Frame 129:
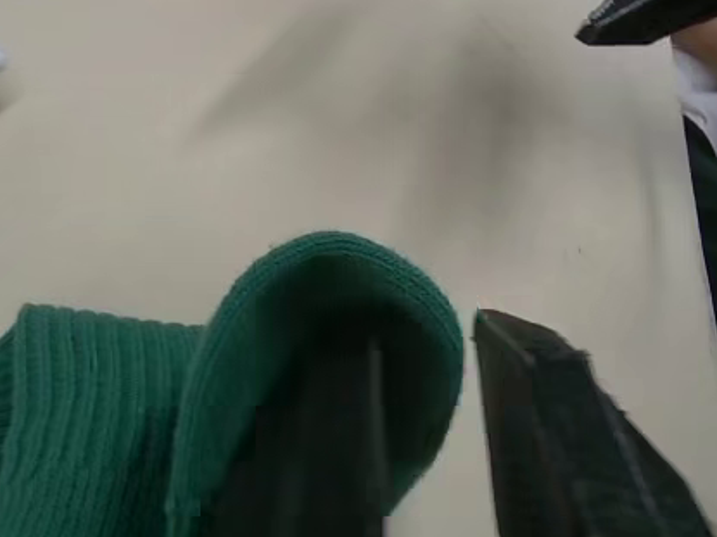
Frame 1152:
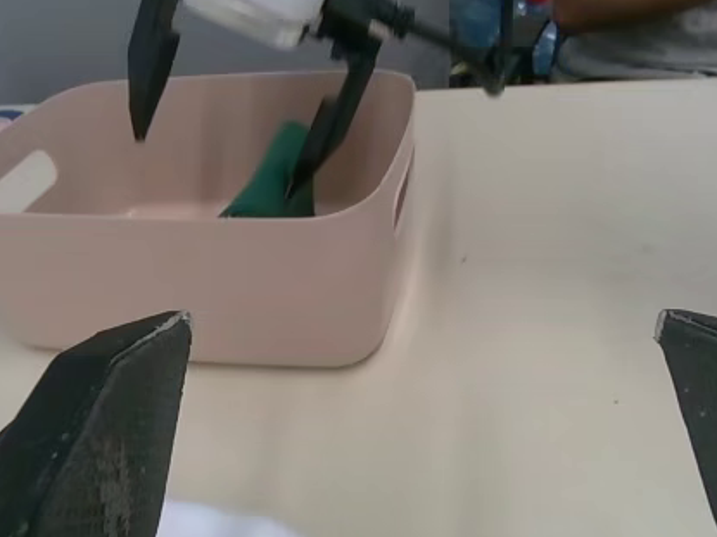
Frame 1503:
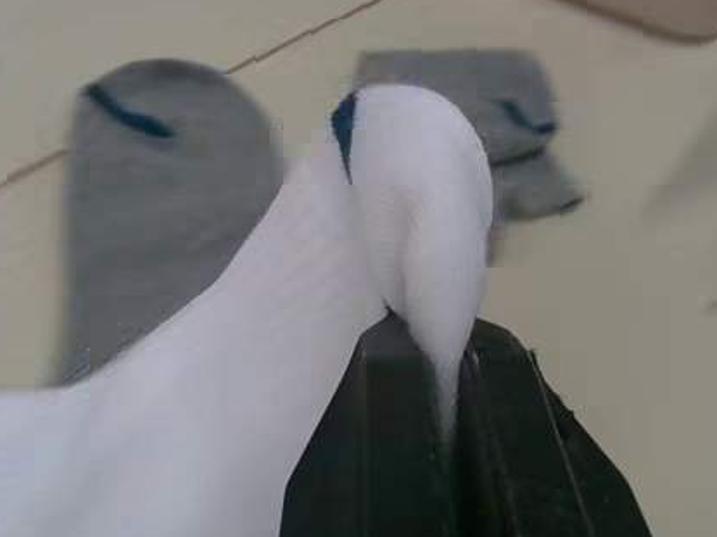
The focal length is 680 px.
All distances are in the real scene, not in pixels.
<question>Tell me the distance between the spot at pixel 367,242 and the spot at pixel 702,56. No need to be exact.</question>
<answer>roughly 34 centimeters</answer>
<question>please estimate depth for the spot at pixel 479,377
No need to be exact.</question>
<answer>roughly 7 centimeters</answer>
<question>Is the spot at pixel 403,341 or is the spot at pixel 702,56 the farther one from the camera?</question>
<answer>the spot at pixel 702,56</answer>
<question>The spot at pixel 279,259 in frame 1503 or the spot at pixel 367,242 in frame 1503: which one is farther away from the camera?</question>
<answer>the spot at pixel 279,259 in frame 1503</answer>
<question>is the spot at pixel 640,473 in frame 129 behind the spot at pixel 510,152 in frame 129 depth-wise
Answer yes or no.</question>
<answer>no</answer>
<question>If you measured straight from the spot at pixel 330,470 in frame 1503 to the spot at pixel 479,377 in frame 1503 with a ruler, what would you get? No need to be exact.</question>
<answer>roughly 2 centimeters</answer>
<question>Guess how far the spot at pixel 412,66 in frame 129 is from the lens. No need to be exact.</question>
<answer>roughly 30 centimeters</answer>
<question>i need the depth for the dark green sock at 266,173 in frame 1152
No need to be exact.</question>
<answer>roughly 34 centimeters</answer>
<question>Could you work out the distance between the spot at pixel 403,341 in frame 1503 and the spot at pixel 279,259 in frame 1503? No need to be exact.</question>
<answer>roughly 6 centimeters</answer>
